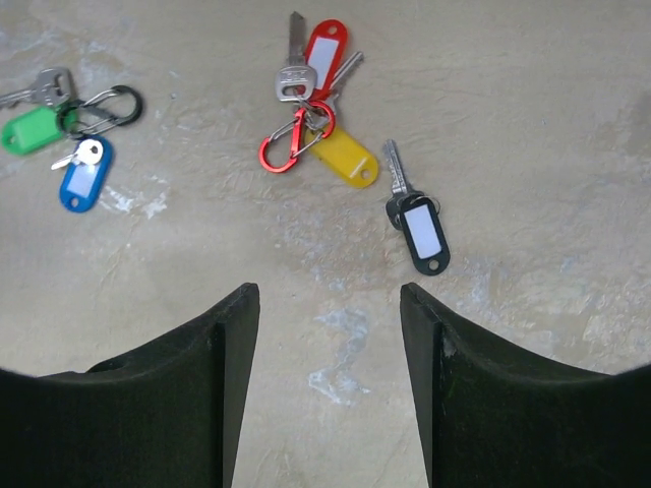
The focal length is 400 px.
- If this picture were rotated 90 degrees clockwise, which of the red-tagged key near [327, 46] or the blue tag near [79, 190] would be further left?
- The blue tag
- Which side of the green tag near [33, 129] is the red-tagged key near [327, 46] on, right or left?
- Right
- Suppose two grippers wait at opposite side edges of the image. Which one, left or right, has the longer reach to the blue tag near [79, 190]?
- Right
- In a top-to-bottom list of what's in the photo, would the green tag near [33, 129] be placed ahead of the red-tagged key near [327, 46]?
- No
- Which horizontal direction in the image must a gripper holding the blue tag near [79, 190] go to deliver it to the red-tagged key near [327, 46], left or right?
- Right
